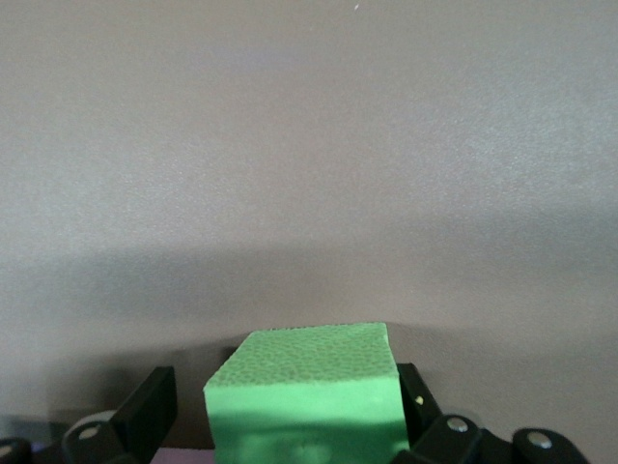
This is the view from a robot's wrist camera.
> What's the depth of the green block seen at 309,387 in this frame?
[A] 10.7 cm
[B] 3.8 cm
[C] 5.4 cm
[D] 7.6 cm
A
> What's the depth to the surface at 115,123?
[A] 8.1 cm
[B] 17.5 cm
B
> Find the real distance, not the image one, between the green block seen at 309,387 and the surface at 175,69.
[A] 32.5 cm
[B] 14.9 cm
B
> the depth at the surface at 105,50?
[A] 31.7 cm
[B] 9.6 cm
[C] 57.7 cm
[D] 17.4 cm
D
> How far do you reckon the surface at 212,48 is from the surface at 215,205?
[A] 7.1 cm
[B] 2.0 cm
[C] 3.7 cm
A
